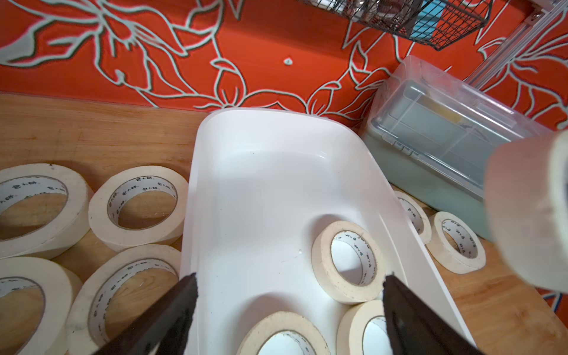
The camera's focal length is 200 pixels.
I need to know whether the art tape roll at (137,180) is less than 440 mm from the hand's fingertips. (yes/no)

Yes.

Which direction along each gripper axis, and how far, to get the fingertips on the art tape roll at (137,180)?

Left: 220 mm; down: 54 mm; forward: 193 mm.

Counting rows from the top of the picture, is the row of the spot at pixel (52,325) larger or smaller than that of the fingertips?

Larger.

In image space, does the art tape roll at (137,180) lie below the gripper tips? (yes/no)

No.

